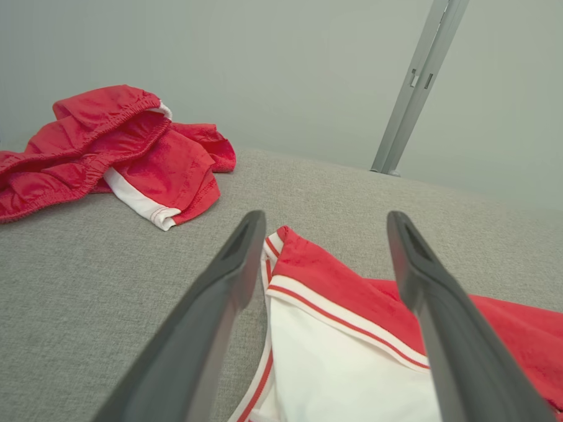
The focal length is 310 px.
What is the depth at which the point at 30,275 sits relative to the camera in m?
0.225

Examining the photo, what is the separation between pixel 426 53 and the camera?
518 mm

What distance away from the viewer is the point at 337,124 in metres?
0.610

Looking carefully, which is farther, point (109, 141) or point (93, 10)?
point (93, 10)

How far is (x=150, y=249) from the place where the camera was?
0.847 feet

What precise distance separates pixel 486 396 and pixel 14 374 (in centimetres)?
23.1

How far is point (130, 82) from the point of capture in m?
0.630

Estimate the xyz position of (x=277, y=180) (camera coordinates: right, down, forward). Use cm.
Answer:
(-0.5, -3.8, 37.9)

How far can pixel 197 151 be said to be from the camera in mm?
315

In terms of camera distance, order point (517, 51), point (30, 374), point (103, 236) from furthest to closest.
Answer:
point (517, 51)
point (103, 236)
point (30, 374)

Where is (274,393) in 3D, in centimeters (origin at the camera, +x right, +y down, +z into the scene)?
(-0.4, 11.0, 18.5)

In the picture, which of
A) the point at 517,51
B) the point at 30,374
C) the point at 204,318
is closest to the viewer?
the point at 204,318

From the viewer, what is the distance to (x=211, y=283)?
8.0 centimetres

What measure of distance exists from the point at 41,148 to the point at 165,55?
1.223 feet

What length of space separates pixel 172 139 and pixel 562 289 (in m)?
0.456

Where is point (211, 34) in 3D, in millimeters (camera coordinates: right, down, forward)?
(-128, -325, 565)

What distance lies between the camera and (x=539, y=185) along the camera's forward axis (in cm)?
62.5

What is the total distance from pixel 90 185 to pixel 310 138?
44.0 cm

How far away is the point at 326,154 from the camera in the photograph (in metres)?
0.648

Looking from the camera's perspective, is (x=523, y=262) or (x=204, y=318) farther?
(x=523, y=262)

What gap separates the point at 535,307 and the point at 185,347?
32.4 centimetres

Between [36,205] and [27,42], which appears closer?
[36,205]

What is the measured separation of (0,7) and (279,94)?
0.541 meters
